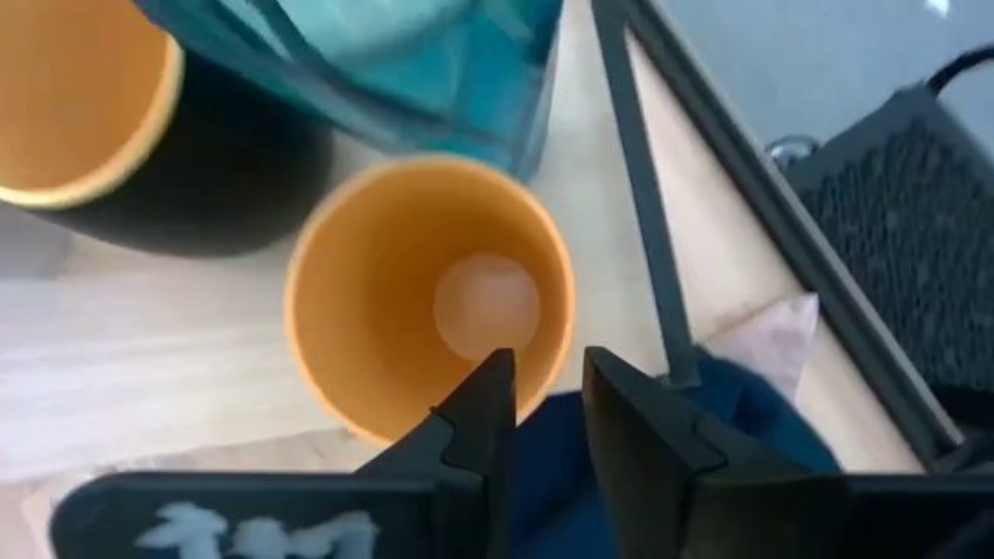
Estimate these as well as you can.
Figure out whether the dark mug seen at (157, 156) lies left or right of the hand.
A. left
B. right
A
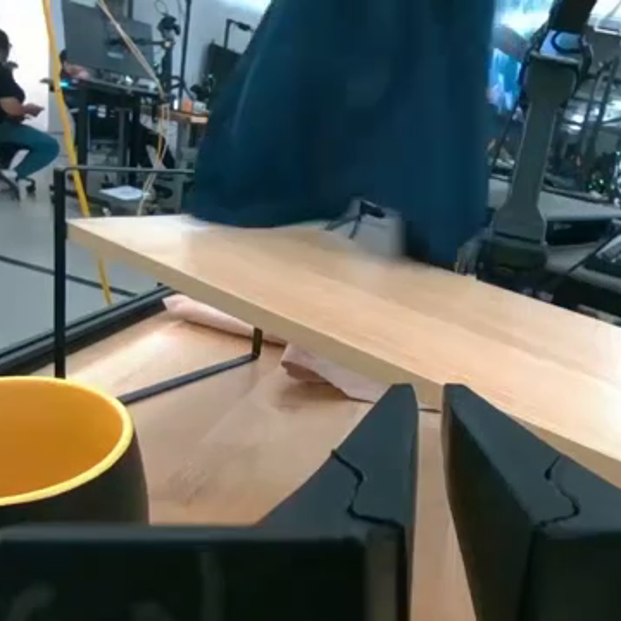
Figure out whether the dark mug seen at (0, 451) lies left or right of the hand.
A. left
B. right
A
